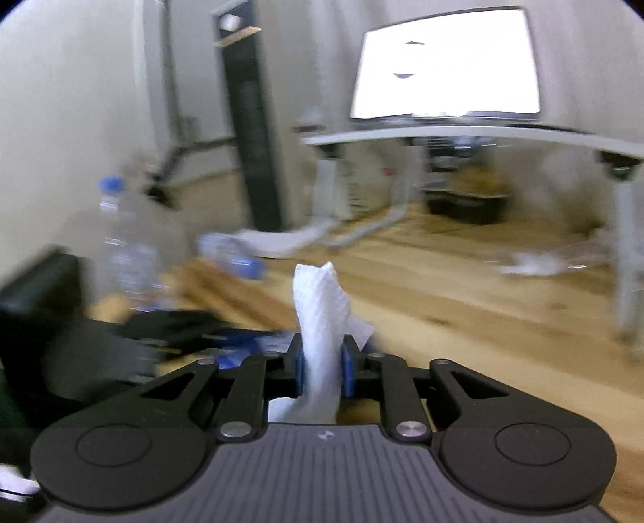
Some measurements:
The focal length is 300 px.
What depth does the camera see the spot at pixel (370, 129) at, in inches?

~13.4 inches

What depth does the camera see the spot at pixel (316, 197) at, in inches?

~26.2 inches

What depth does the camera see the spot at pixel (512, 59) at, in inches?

~8.3 inches

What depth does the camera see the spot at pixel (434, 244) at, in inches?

~20.1 inches

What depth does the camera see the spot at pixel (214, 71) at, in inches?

~22.7 inches

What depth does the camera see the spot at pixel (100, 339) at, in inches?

~5.9 inches

